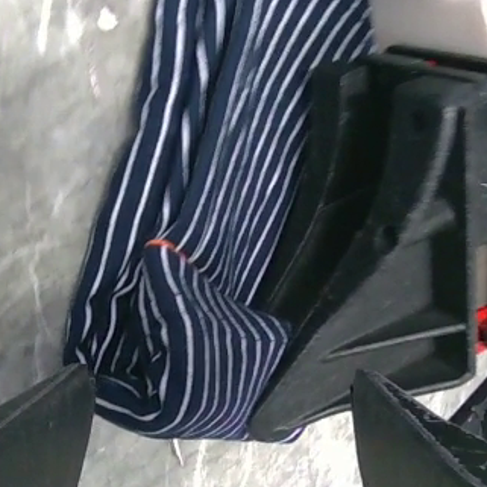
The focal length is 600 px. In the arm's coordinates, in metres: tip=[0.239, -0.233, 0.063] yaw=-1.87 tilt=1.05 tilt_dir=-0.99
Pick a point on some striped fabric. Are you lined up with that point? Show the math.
Striped fabric: pixel (178, 348)
Spot straight below the gripper: (177, 368)
Error right in the picture: about 0.000 m
Error up in the picture: about 0.005 m
Picture right, in the arm's axes = (cos(yaw), sin(yaw)) = (cos(-1.87), sin(-1.87)) = (-0.295, -0.956)
Picture up, in the arm's axes = (-sin(yaw), cos(yaw)) = (0.956, -0.295)
Move = error right * picture right + error up * picture up = 0.000 * (-0.295, -0.956) + 0.005 * (0.956, -0.295) = (0.005, -0.001) m
Target = tip + move = (0.239, -0.233) + (0.005, -0.001) = (0.244, -0.234) m
Length of the move = sqrt(0.005^2 + (-0.001)^2) = 0.005 m
Lined up (within 0.02 m)? 0.005 < 0.02, so yes
